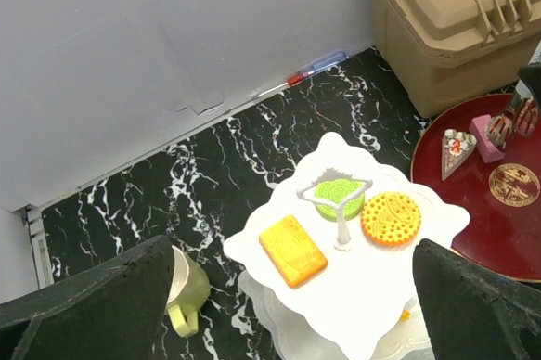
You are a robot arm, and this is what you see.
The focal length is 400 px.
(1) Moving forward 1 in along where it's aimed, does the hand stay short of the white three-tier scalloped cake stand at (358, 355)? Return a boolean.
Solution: False
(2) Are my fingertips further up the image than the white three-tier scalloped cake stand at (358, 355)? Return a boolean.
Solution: True.
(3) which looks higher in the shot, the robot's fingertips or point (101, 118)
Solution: Point (101, 118) is higher in the shot.
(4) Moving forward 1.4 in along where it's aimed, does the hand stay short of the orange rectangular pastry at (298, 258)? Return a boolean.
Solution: True
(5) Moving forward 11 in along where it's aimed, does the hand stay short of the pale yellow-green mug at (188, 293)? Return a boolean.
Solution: False
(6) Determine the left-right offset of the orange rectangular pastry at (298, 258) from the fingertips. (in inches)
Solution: Roughly 0.1 in to the right.
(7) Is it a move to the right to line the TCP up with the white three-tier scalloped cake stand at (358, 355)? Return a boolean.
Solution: True
